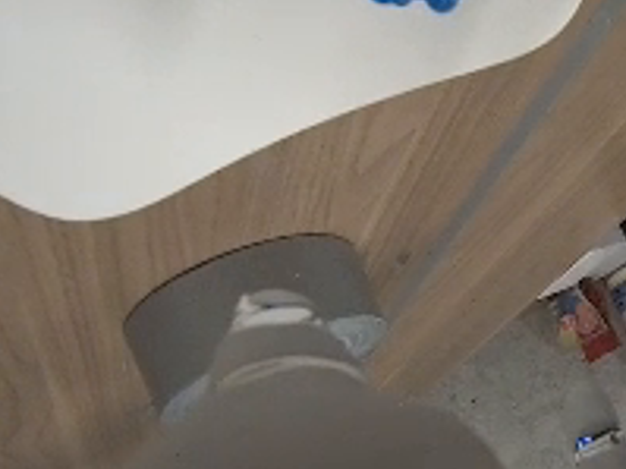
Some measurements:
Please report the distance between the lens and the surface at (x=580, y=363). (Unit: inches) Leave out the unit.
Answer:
50.5
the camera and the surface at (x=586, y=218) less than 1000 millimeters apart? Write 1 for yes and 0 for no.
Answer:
1
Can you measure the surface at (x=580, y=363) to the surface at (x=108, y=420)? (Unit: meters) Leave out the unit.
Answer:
0.945
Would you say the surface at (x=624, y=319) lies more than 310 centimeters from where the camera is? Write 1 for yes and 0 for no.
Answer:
0
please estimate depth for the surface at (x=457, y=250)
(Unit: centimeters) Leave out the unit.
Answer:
56.1
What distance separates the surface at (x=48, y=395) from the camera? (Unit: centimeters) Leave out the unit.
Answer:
50.1
